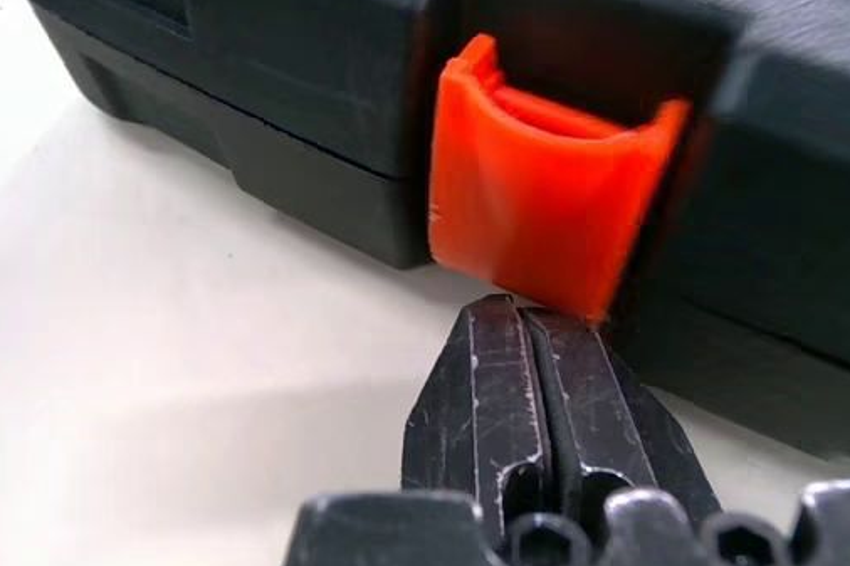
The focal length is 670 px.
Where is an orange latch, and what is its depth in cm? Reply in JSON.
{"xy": [550, 204], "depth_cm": 7.9}
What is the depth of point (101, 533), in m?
0.092
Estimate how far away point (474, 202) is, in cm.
8.5
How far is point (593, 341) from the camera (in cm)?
8.0
